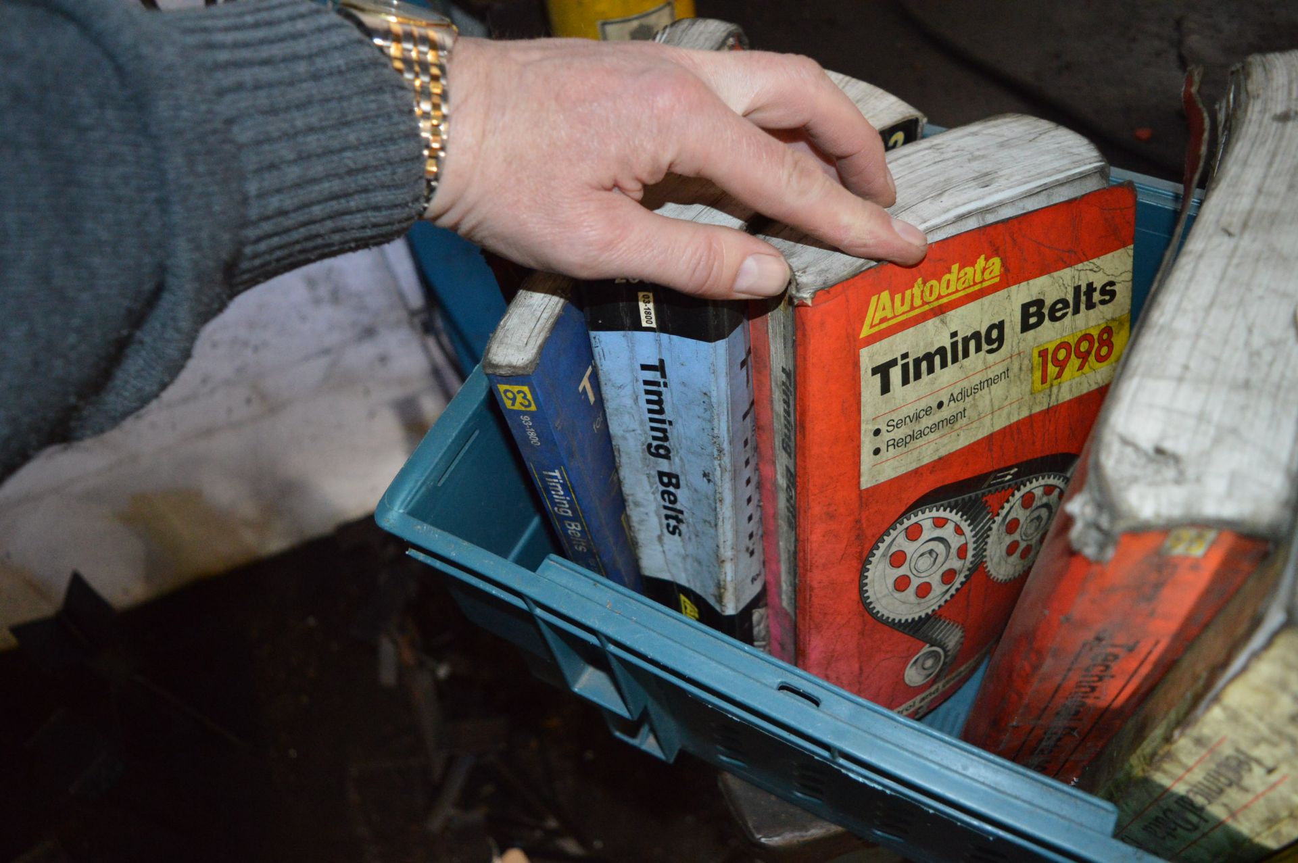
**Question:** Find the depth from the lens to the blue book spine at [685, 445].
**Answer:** I'd estimate 54.7 cm.

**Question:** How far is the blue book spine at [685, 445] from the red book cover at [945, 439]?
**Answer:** About 13.7 cm, straight-line.

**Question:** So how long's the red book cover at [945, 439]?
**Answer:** Probably 28.0 cm.

